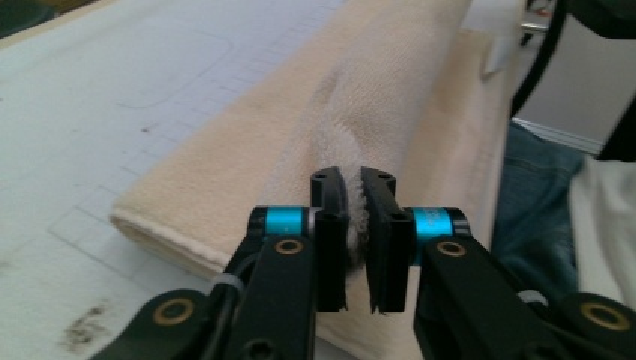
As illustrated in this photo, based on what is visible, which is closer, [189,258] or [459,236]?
[459,236]

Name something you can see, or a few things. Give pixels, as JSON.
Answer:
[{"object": "towel", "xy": [375, 96]}]

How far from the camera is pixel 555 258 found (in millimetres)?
249

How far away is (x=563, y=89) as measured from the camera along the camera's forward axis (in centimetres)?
115.8

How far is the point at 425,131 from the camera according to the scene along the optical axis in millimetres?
258

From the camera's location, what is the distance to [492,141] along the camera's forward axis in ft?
0.845

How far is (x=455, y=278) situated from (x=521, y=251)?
0.267 meters

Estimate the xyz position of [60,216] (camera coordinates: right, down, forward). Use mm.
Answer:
(-166, 24, 208)

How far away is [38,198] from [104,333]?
11.8 cm

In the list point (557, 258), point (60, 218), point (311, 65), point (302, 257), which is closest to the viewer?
point (302, 257)

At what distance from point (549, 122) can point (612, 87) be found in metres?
0.205

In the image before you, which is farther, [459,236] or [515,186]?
[515,186]

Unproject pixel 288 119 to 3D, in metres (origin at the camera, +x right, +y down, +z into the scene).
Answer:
(-0.022, -0.046, 0.247)

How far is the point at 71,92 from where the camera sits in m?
0.301

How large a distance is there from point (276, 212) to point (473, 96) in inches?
10.53

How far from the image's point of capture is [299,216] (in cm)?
8.5

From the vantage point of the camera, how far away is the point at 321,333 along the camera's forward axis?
156mm

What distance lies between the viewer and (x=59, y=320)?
0.542ft
